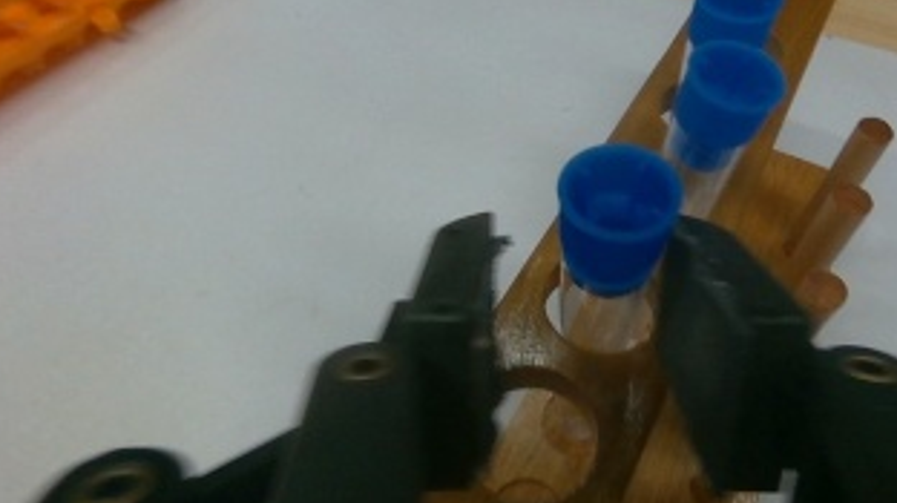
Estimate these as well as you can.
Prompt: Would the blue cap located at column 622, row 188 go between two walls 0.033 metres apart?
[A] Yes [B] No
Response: A

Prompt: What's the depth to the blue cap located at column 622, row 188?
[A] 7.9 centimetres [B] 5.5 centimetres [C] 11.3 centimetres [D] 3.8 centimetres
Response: A

